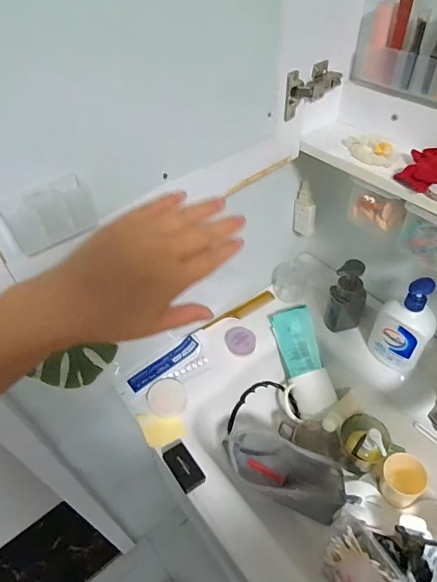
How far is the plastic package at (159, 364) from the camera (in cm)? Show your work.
Edges: (130, 388), (197, 339)
Real size ≈ 14.9 cm
Size in pixels = √((197 − 130)² + (388 − 339)²) = 83 px
Focal length ≈ 390 px
Depth = focal length × real size ÷ size in pixels = 390 × 14.9 ÷ 83 = 70.0 cm
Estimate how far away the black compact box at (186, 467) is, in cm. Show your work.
Edges: (168, 446), (196, 487)
Real size ≈ 7.5 cm
Size in pixels = √((196 − 168)² + (487 − 446)²) = 50 px
Depth = focal length × real size ÷ size in pixels = 390 × 7.5 ÷ 50 = 58.5 cm
